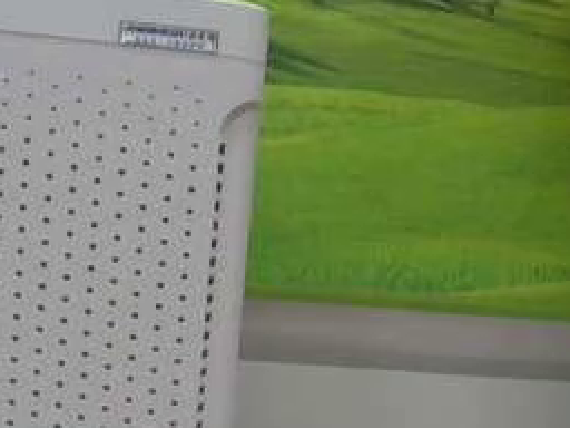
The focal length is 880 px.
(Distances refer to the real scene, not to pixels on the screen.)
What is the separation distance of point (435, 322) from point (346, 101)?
326 mm

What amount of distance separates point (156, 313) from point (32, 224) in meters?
0.11

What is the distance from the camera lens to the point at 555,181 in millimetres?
1207

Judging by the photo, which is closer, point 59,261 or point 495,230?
point 59,261

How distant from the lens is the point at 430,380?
1210 mm

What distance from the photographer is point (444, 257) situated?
1.20 m

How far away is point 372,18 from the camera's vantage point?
46.66 inches

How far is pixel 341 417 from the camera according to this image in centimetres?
120.5

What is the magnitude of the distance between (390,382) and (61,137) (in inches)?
27.70

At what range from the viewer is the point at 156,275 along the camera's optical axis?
654 millimetres

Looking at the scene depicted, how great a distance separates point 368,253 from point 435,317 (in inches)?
5.16

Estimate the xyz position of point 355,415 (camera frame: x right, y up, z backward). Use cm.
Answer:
(9.9, -28.3, -120.6)

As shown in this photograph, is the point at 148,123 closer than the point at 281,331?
Yes

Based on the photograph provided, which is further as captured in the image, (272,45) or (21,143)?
(272,45)

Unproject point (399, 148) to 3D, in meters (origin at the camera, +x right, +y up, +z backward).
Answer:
(0.156, 0.087, -1.194)

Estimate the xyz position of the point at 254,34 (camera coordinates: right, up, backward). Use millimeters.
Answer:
(-21, 130, -656)

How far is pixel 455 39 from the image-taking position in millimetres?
1192

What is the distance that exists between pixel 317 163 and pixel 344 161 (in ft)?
0.12

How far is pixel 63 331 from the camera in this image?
0.65 m

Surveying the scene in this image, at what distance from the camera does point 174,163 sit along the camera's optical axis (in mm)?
652

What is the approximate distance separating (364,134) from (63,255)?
62.0cm
